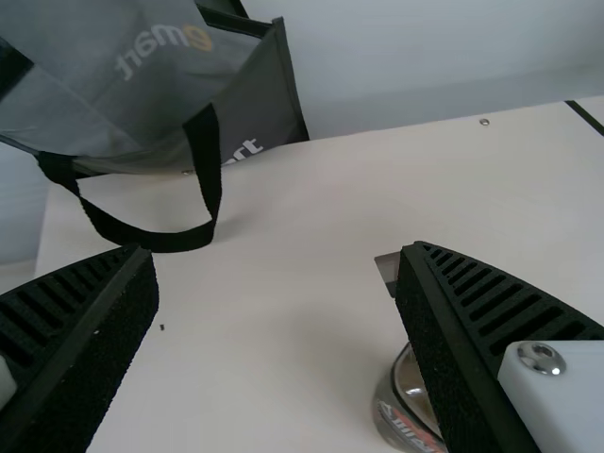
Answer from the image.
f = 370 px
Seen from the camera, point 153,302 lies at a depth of 11.7 centimeters.
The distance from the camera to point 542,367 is 6.2 centimeters.
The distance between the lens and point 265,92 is 35.7 centimeters.
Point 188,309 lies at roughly 37.1 centimeters from the camera.
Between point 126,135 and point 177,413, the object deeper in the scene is point 126,135.
